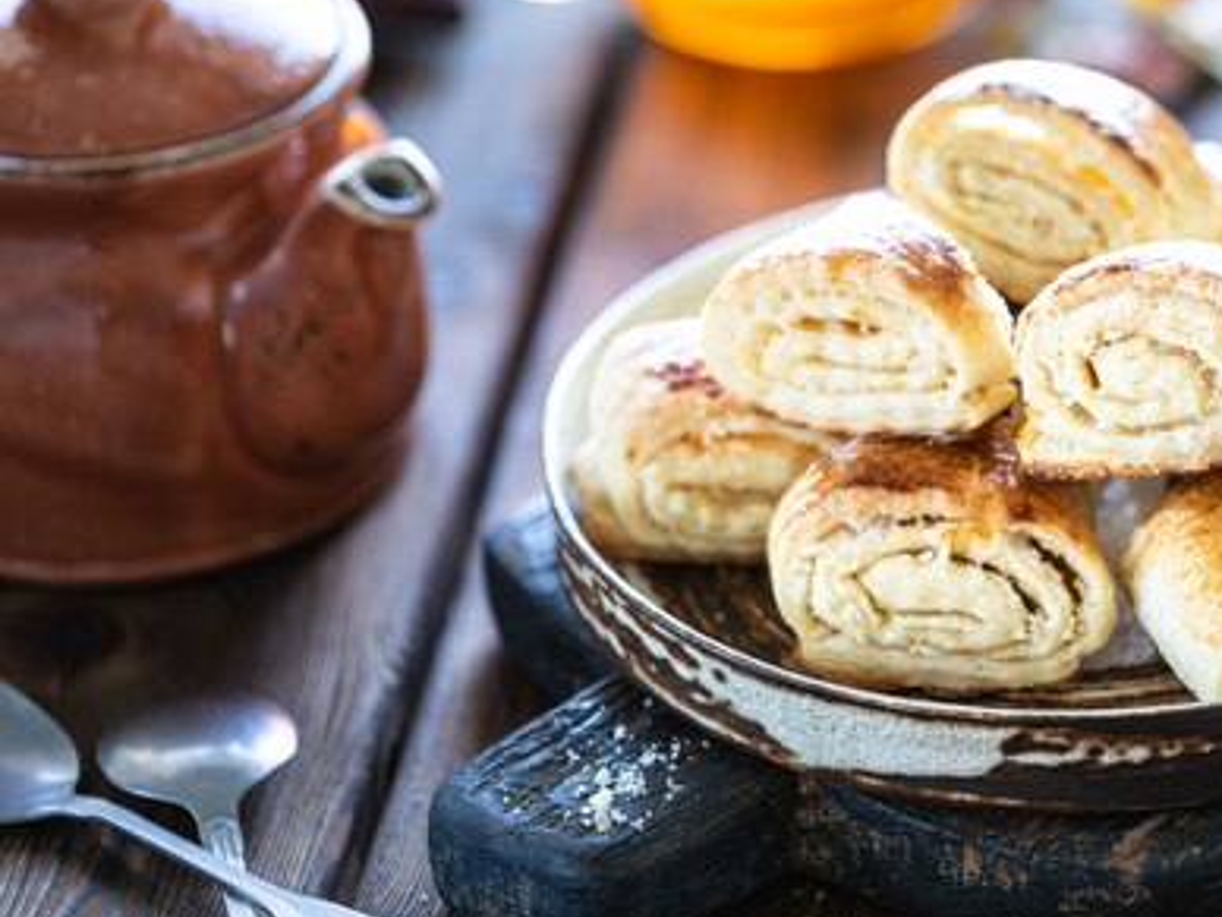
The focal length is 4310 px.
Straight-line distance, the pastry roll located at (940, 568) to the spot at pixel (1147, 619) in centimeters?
4.4 centimetres
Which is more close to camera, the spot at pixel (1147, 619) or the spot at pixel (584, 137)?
the spot at pixel (1147, 619)
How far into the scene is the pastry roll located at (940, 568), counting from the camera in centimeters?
82.5 centimetres
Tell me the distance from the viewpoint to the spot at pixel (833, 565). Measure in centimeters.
83.0 centimetres
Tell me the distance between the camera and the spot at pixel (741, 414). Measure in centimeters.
86.9 centimetres
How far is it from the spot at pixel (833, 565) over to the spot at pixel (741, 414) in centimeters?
5.2 centimetres
